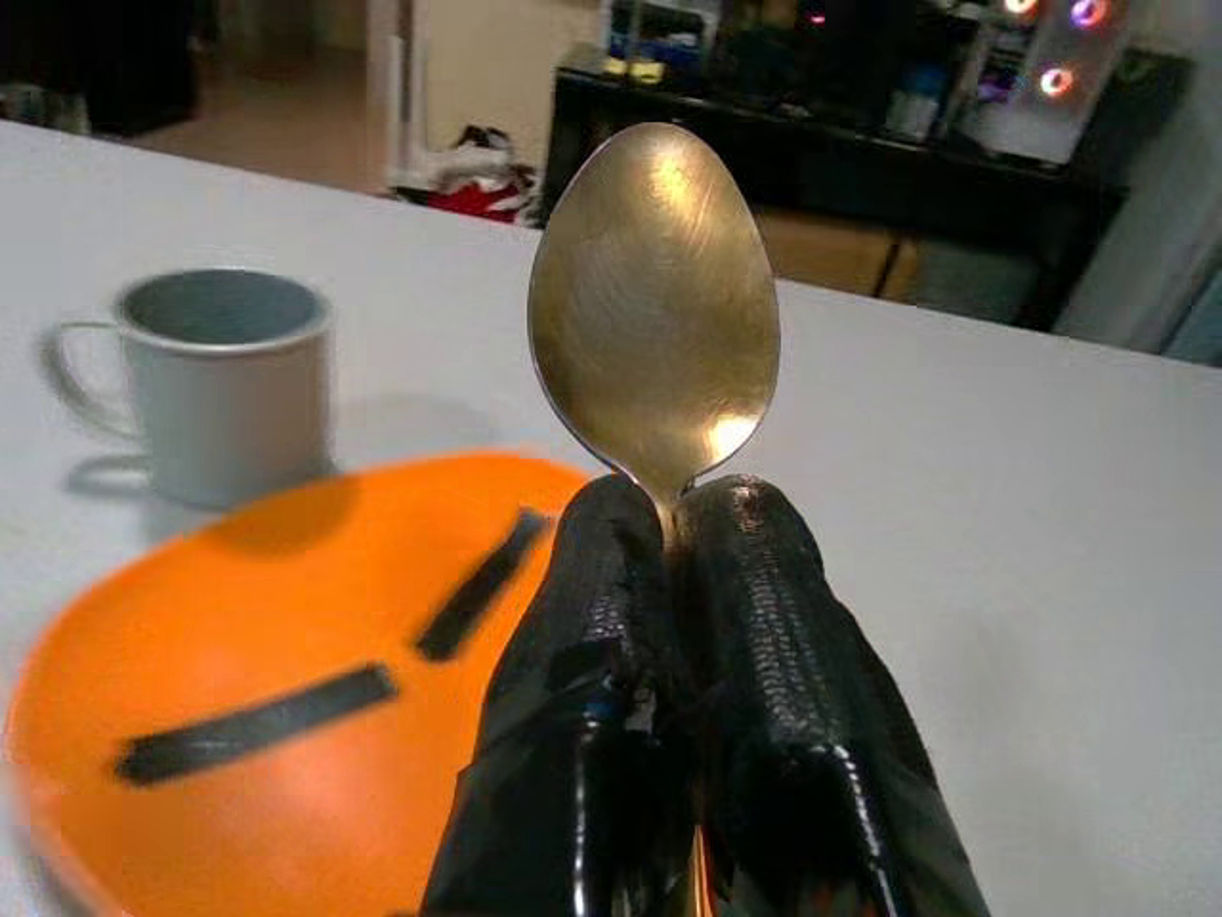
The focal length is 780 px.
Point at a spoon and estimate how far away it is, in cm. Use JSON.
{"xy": [655, 329], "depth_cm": 11.8}
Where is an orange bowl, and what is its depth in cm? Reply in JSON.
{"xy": [312, 587], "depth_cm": 28.6}
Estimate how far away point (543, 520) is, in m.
0.332
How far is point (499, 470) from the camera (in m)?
0.348
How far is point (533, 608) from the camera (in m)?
0.073
